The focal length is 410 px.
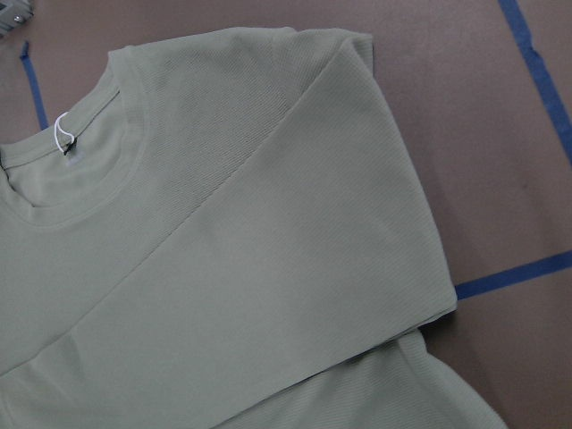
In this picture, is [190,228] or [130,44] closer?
[190,228]

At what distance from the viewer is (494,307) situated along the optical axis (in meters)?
0.27

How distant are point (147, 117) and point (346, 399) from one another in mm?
281

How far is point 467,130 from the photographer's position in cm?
28.1

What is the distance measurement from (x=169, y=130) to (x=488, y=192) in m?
0.26

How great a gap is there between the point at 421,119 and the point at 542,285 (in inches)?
5.30

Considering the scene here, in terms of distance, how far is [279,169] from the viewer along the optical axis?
1.039ft

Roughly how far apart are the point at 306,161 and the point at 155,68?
16.5cm

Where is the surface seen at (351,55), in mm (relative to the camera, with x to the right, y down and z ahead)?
(43, -104, 274)

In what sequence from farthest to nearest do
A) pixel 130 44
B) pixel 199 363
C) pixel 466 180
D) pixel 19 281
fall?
pixel 19 281
pixel 130 44
pixel 199 363
pixel 466 180

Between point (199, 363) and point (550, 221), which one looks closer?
point (550, 221)

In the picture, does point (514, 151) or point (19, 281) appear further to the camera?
point (19, 281)

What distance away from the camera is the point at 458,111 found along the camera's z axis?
28.3 cm

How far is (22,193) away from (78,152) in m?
0.08

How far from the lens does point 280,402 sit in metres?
0.31

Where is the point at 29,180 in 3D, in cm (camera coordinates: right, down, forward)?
(-25.5, -3.3, 40.7)

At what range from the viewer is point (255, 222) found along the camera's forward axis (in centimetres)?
32.5

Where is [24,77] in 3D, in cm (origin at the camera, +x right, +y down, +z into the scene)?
(-26.3, -13.6, 41.3)

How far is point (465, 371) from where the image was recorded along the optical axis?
0.28 meters

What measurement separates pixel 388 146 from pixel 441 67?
6.8 cm

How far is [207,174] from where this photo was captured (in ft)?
1.12

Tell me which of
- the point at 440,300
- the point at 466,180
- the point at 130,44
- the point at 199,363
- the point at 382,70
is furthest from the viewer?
the point at 130,44

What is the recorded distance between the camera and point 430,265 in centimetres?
26.6
